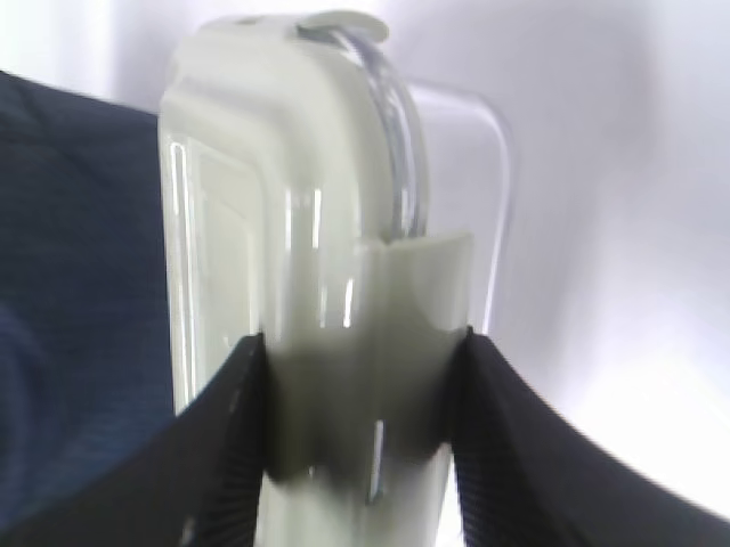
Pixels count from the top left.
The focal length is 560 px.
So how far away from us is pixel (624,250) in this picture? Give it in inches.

About 6.9 in.

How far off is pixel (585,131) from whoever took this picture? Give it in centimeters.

About 18.4 cm.

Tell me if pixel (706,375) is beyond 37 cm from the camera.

No.

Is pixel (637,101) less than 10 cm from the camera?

No.

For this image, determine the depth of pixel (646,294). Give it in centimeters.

About 17.3 cm.

